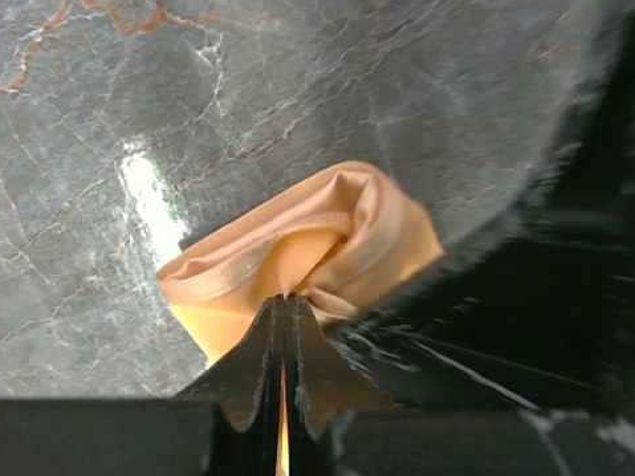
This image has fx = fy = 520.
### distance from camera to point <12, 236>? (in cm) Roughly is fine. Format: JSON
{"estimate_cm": 17}

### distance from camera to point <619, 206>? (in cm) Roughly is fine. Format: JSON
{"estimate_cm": 8}

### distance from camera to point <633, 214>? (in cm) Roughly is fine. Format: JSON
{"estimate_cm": 8}

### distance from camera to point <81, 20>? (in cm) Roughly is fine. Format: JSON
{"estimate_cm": 16}

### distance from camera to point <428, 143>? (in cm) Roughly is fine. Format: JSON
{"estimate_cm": 18}

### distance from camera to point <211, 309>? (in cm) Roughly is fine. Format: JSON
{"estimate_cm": 15}

